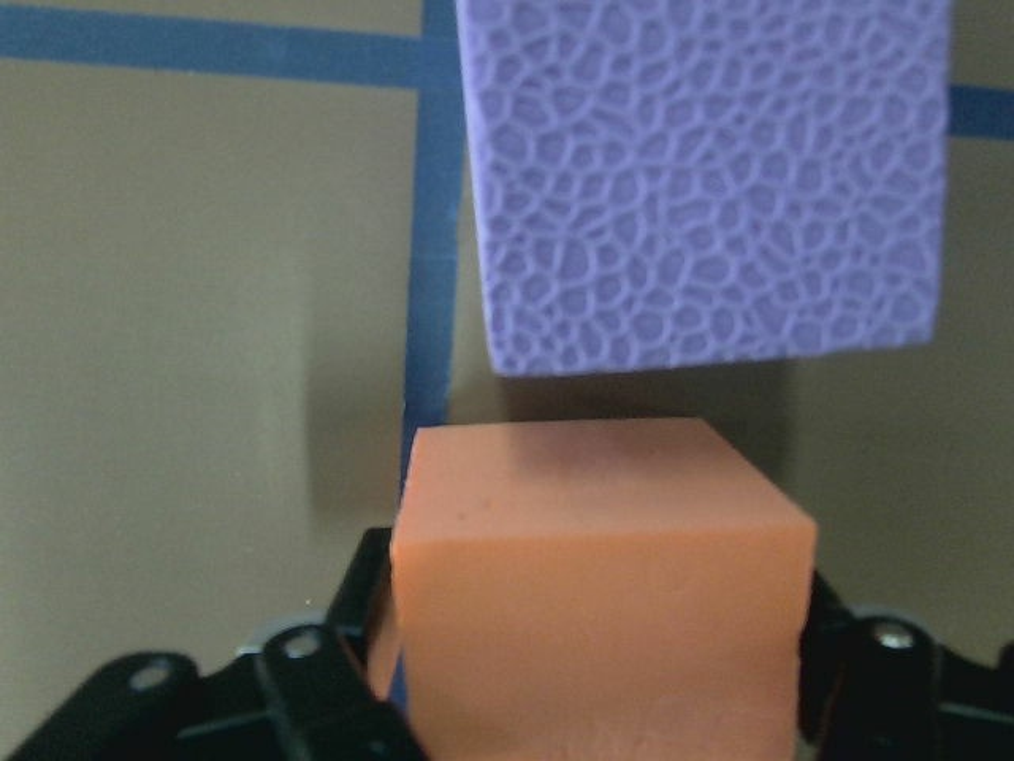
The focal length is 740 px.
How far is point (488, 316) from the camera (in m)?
0.095
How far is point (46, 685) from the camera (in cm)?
17.3
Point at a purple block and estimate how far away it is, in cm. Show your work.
Location: (707, 175)
Opposite edges: (474, 187), (945, 187)
Size in pixels = 945 - 474 = 471 px
Real size ≈ 5.9 cm
Distance from the camera = focal length * real size / size in pixels = 740 * 5.9 / 471 = 9.3 cm
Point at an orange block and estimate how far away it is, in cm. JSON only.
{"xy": [601, 573], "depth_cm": 11.1}
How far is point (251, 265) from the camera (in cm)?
15.4
